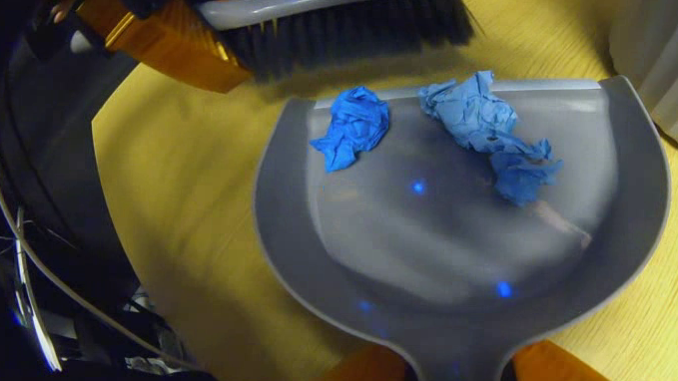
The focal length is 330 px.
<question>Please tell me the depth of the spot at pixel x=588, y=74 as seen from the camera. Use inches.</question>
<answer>6.0 in</answer>
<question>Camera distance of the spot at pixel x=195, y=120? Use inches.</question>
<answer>11.2 in</answer>
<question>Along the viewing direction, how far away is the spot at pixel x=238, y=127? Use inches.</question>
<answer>9.9 in</answer>
